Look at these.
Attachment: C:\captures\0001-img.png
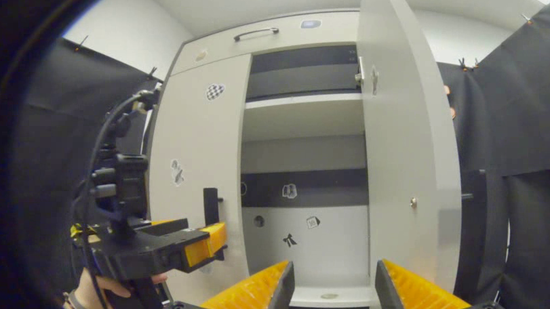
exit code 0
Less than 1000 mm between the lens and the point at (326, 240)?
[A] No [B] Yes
[B] Yes
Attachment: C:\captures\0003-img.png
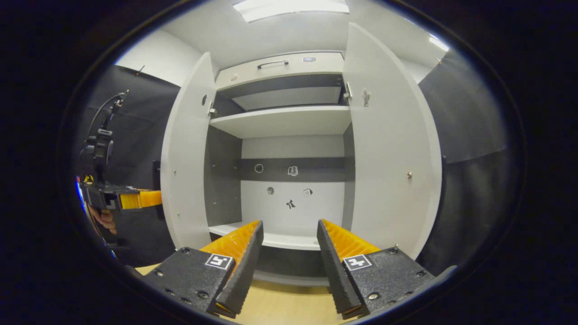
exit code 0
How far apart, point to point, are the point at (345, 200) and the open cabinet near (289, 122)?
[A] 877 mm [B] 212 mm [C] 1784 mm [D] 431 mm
[D] 431 mm
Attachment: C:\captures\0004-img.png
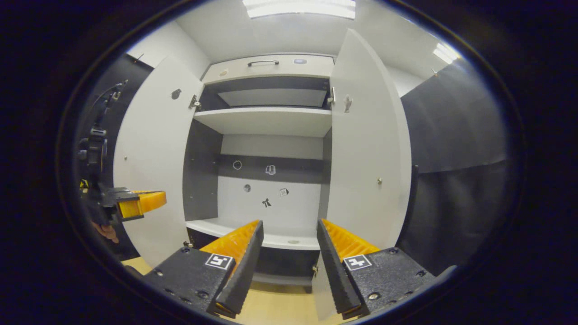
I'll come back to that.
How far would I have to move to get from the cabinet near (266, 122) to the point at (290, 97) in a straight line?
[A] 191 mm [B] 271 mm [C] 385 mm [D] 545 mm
[A] 191 mm
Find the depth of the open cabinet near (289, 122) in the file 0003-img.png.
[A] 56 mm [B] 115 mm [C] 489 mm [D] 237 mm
[C] 489 mm
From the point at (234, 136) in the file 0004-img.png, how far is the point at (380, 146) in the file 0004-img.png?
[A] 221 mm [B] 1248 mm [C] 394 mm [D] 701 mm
[D] 701 mm
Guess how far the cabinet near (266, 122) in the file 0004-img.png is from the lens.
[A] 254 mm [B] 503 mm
[B] 503 mm
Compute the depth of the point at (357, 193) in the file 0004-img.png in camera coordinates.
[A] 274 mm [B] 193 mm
[B] 193 mm
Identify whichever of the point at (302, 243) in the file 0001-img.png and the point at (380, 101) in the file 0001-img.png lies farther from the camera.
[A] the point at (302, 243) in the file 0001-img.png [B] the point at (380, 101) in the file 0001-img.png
[A] the point at (302, 243) in the file 0001-img.png
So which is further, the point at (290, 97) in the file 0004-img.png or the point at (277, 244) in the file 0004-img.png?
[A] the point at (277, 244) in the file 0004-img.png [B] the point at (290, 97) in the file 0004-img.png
[B] the point at (290, 97) in the file 0004-img.png
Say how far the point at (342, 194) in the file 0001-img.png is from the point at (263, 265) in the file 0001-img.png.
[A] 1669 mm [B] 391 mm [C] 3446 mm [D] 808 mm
[B] 391 mm
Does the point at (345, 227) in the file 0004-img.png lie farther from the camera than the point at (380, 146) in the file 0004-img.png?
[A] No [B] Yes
[B] Yes
